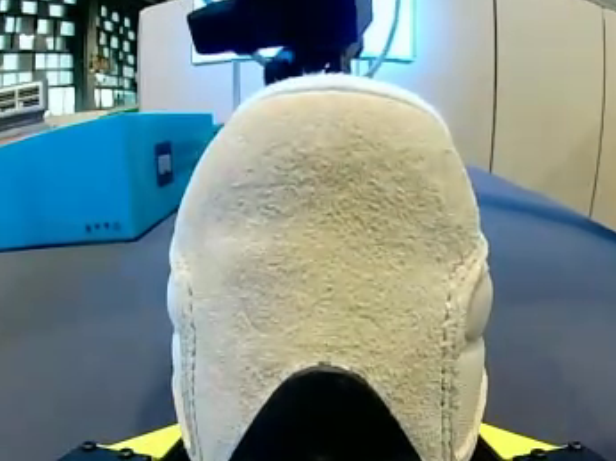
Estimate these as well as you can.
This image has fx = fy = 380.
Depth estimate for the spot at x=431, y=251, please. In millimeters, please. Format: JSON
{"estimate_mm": 69}
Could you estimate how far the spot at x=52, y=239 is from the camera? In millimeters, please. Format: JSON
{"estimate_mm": 394}
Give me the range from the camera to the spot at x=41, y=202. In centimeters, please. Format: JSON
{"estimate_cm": 37.9}
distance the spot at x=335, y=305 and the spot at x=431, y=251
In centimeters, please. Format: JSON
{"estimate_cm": 2.1}
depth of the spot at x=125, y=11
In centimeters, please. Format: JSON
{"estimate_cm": 532.7}
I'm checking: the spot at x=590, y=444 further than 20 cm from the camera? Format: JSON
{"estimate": false}
